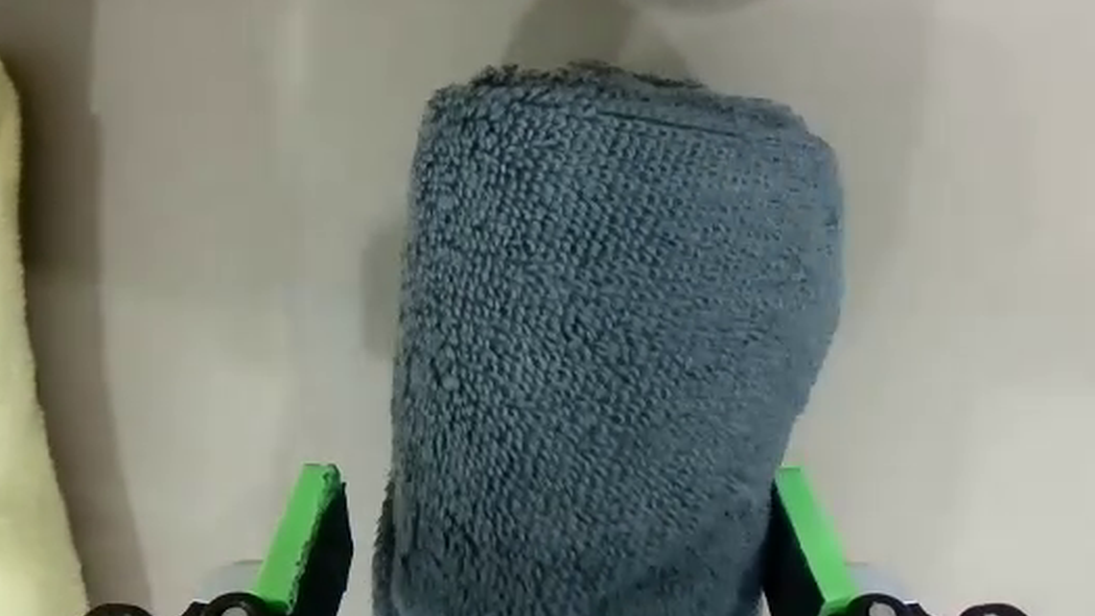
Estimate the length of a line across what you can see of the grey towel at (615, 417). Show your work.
Physical size ≈ 6.0 cm
Endpoints: (394, 396), (791, 434)
Apparent size = √((791 - 394)² + (434 - 396)²) = 399 px
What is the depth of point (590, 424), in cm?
10.1
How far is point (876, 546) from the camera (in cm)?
19.8
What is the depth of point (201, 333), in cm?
18.0
